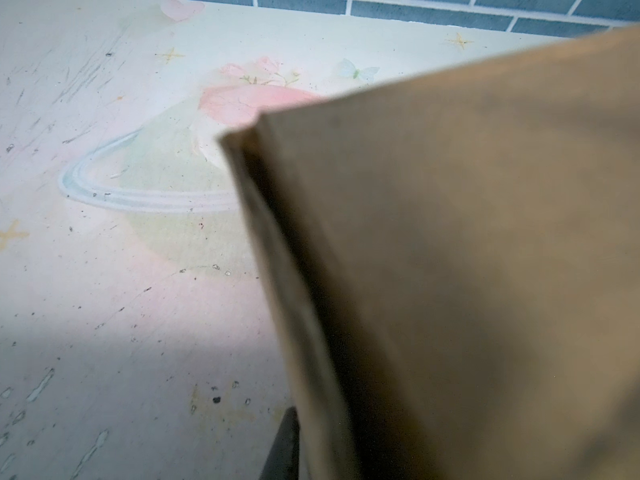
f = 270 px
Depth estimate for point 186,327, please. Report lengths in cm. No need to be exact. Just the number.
15
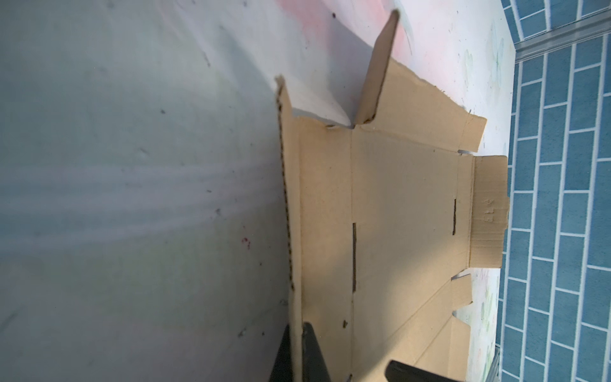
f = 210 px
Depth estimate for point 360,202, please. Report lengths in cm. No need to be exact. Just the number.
12
